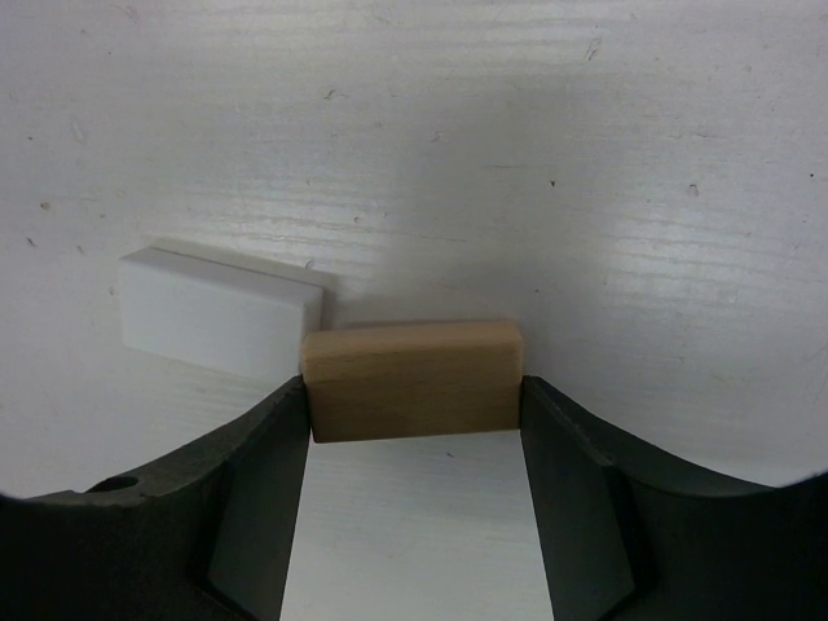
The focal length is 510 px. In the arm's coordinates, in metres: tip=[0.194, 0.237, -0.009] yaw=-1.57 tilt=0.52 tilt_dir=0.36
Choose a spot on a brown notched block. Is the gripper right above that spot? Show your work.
Brown notched block: at (437, 378)
Where the gripper would land: (419, 379)
Error right in the picture: about 0.007 m
Error up in the picture: about 0.007 m
Picture right, in the arm's axes = (cos(yaw), sin(yaw)) = (cos(-1.57), sin(-1.57)) = (0.001, -1.000)
Picture up, in the arm's axes = (-sin(yaw), cos(yaw)) = (1.000, 0.001)
Move = error right * picture right + error up * picture up = 0.007 * (0.001, -1.000) + 0.007 * (1.000, 0.001) = (0.007, -0.007) m
Target = tip + move = (0.194, 0.237) + (0.007, -0.007) = (0.201, 0.230) m
Distance to move = sqrt(0.007^2 + (-0.007)^2) = 0.010 m
Lined up (within 0.02 m)? 0.010 < 0.02, so yes
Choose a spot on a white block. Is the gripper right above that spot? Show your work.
White block: at (223, 317)
Where the gripper would land: (419, 379)
Error right in the picture: about -0.056 m
Error up in the picture: about 0.018 m
Picture right, in the arm's axes = (cos(yaw), sin(yaw)) = (cos(-1.57), sin(-1.57)) = (0.001, -1.000)
Picture up, in the arm's axes = (-sin(yaw), cos(yaw)) = (1.000, 0.001)
Move = error right * picture right + error up * picture up = -0.056 * (0.001, -1.000) + 0.018 * (1.000, 0.001) = (0.018, 0.056) m
Target = tip + move = (0.194, 0.237) + (0.018, 0.056) = (0.212, 0.293) m
Distance to move = sqrt(0.018^2 + 0.056^2) = 0.059 m
Lined up (within 0.02 m)? 0.059 >= 0.02, so no
